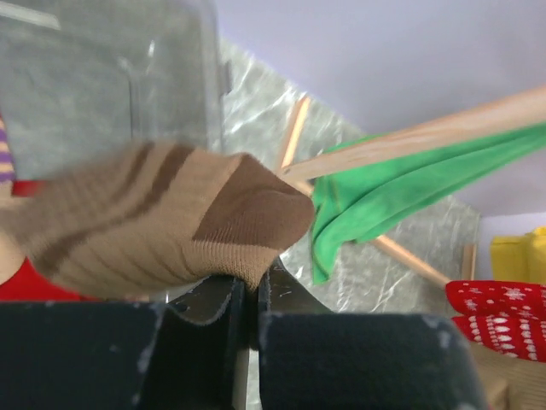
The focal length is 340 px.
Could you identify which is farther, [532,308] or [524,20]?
[532,308]

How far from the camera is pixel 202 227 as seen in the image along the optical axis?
136mm

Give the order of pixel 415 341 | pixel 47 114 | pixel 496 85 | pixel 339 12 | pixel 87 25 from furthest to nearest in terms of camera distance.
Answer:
pixel 496 85 > pixel 339 12 > pixel 87 25 > pixel 47 114 > pixel 415 341

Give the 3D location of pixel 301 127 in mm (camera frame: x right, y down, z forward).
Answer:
(45, -121, 509)

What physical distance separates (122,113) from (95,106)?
28mm

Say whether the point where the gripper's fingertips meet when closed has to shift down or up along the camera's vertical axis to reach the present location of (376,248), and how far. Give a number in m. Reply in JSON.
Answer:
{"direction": "down", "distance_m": 0.057}

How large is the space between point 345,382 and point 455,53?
513mm

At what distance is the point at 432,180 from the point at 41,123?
45.3 centimetres

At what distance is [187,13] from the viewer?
0.360 meters

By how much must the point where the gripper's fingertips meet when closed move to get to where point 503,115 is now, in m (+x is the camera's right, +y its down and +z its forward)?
(0.179, -0.086, 0.098)

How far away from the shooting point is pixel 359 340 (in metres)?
0.032

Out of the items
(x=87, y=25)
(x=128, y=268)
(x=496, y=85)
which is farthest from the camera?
(x=496, y=85)

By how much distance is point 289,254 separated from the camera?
1.611 feet

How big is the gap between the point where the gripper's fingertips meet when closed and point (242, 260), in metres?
0.037

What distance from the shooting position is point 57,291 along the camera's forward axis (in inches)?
10.33

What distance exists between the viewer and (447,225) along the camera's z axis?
78.4 centimetres

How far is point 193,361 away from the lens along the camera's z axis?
0.049 m

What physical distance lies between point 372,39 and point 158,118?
29.5 centimetres

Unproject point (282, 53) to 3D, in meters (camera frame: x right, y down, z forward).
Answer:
(0.016, -0.225, 0.487)

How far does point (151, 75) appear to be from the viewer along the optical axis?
1.296 feet

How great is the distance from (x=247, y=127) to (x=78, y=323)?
0.456m

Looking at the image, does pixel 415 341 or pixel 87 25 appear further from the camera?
pixel 87 25

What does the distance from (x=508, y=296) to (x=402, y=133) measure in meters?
0.365

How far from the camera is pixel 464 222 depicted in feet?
2.755

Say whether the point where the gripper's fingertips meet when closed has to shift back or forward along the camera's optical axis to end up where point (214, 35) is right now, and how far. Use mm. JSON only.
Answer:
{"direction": "forward", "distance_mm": 201}

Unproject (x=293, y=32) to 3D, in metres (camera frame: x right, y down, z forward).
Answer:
(0.030, -0.235, 0.449)

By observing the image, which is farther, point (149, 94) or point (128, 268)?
point (149, 94)
